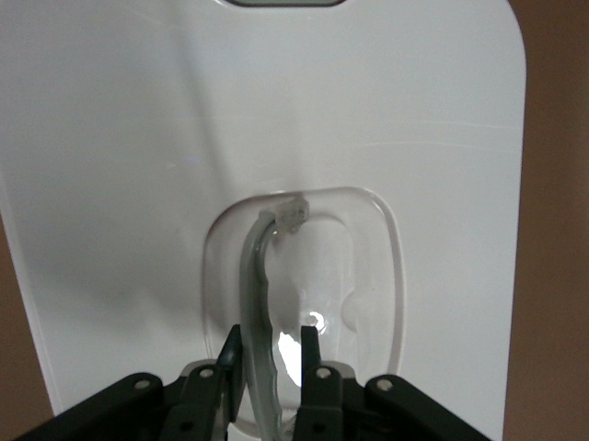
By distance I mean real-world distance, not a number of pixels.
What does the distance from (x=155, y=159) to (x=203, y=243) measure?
4.2 centimetres

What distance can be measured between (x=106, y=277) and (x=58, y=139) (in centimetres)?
5.9

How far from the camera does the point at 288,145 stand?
0.520ft

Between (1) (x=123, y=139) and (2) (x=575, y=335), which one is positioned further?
(2) (x=575, y=335)

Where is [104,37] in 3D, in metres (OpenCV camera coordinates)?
(-0.071, -0.069, 0.131)

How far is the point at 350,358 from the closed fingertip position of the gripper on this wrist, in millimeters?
54

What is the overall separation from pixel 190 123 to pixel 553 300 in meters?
0.428

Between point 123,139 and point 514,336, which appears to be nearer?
point 123,139

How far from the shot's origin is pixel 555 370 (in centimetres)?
41.5

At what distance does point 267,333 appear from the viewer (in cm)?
16.5

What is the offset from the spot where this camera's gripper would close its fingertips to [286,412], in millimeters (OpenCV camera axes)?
(5, 38, 26)

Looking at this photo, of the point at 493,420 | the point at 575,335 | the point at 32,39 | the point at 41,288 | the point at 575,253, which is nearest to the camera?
the point at 32,39

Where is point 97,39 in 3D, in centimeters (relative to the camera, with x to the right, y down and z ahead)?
(-7.4, -6.8, 13.0)

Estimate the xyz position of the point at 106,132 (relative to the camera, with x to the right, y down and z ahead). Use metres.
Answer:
(-0.075, -0.036, 0.140)

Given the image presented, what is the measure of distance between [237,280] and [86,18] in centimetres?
12.0

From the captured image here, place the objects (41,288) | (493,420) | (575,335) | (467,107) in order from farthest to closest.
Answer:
(575,335), (493,420), (467,107), (41,288)

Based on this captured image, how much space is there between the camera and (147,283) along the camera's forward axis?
157 millimetres

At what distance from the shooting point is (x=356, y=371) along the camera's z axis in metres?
0.201

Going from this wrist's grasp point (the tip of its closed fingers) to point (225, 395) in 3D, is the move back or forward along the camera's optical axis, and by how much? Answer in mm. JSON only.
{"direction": "back", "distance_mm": 45}

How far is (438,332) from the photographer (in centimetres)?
20.0

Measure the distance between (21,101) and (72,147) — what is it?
22 millimetres

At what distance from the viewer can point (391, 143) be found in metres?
0.169

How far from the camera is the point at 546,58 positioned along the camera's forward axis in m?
0.329

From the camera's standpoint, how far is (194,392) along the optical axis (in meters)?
0.106

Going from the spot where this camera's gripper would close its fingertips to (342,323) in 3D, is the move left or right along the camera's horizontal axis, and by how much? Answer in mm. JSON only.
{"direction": "right", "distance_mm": 35}

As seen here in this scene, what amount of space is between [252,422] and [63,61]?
0.189 meters
